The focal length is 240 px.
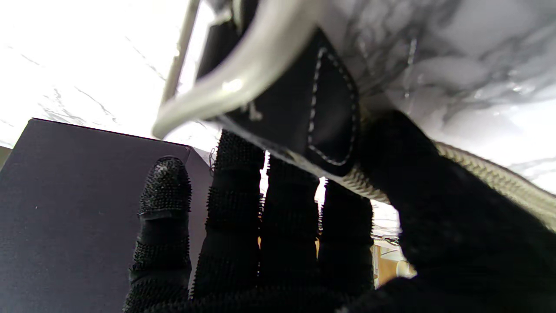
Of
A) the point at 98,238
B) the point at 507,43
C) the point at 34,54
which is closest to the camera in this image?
the point at 507,43

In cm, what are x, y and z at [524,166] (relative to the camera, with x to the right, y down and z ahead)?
(11.5, 0.3, 10.6)

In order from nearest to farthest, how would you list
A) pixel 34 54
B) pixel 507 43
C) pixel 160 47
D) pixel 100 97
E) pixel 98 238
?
pixel 507 43, pixel 160 47, pixel 34 54, pixel 100 97, pixel 98 238

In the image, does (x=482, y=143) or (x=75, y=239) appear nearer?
(x=482, y=143)

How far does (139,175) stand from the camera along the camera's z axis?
0.559 feet

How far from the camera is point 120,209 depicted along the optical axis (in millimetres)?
162

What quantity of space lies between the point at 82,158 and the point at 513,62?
23.8 centimetres

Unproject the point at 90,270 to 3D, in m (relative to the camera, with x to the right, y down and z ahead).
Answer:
(-0.116, 0.071, 0.149)

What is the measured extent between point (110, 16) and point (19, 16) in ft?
0.134

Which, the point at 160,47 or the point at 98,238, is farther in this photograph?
the point at 98,238

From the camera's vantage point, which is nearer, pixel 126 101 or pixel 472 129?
pixel 472 129

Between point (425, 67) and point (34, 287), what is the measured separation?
240 millimetres

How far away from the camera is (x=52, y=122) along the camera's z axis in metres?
0.189

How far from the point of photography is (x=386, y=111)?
3.51 inches

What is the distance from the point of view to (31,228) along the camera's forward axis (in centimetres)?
16.3

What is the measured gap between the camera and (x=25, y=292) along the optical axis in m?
0.149

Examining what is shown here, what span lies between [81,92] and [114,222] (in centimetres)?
8.5

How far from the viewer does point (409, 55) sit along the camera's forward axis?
2.57 inches

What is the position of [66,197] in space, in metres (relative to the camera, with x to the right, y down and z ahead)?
(-0.147, 0.027, 0.168)

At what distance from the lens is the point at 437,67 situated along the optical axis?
6.7 cm

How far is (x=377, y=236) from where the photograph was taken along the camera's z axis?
443mm

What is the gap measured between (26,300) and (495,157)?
0.276m
